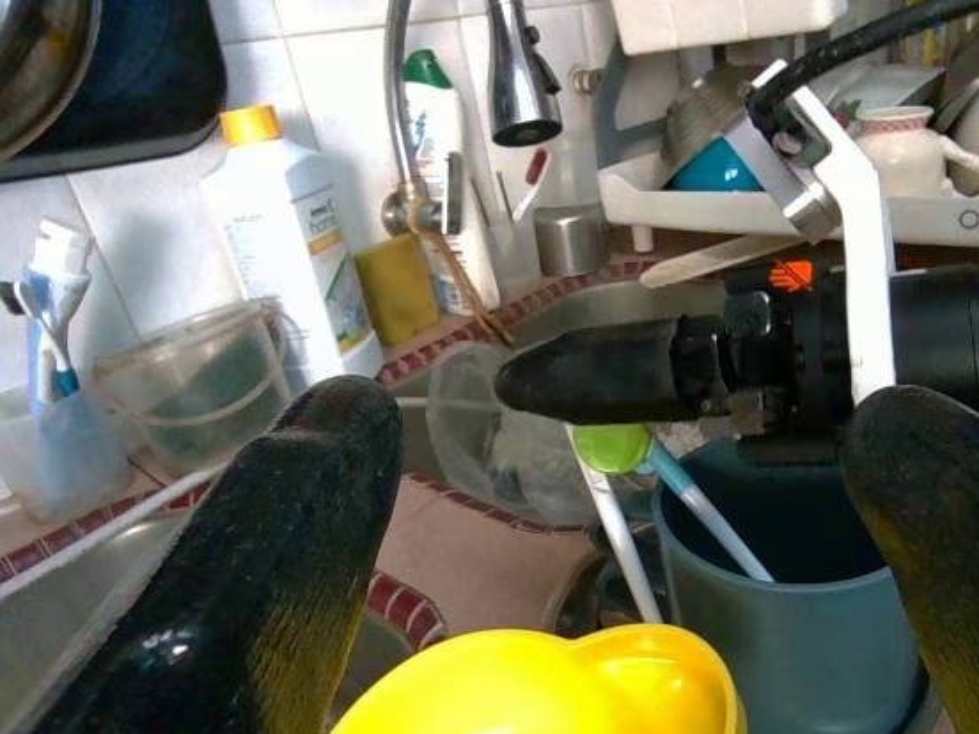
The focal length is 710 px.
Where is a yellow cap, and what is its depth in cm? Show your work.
Position in the image: (250, 124)
Edge pixels: (222, 130), (277, 119)
Apparent size = sqrt((277 - 222)^2 + (130 - 119)^2) = 56 px
Actual size: about 3.9 cm
Distance from the camera = focal length * actual size / apparent size = 710 * 3.9 / 56 = 49.4 cm
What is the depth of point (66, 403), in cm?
45.7
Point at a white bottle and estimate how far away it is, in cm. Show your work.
Position in the image: (270, 192)
Edge pixels: (232, 262), (342, 233)
Apparent size = sqrt((342 - 232)^2 + (262 - 233)^2) = 114 px
Actual size: about 8.3 cm
Distance from the camera = focal length * actual size / apparent size = 710 * 8.3 / 114 = 51.7 cm
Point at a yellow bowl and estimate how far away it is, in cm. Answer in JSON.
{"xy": [628, 710], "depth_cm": 19.4}
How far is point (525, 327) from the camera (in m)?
0.728
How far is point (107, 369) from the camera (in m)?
0.460
